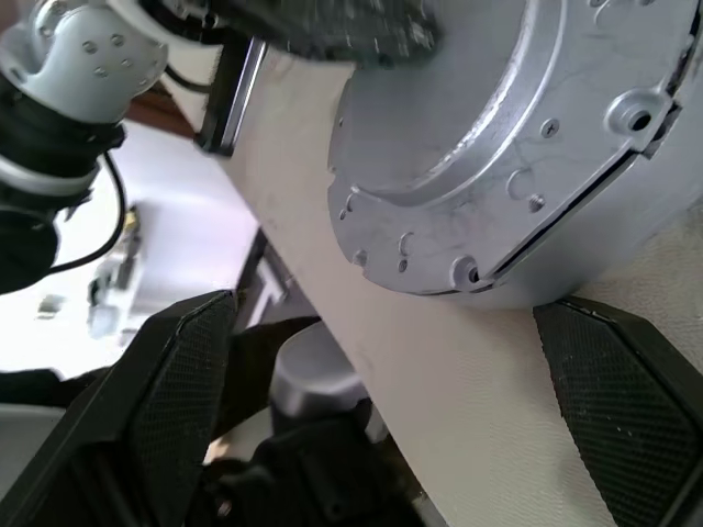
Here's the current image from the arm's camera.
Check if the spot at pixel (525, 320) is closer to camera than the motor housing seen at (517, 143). no
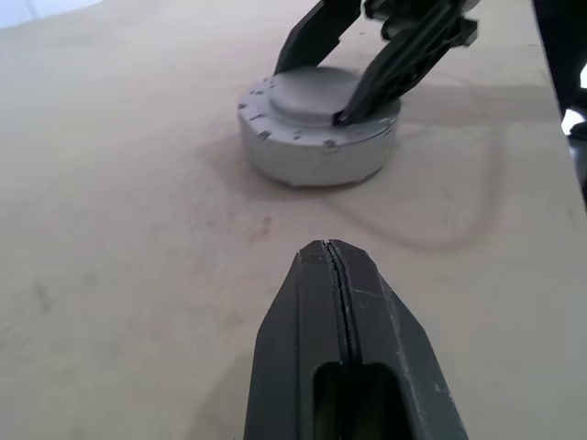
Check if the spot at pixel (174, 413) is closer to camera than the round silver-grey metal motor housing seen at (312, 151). yes
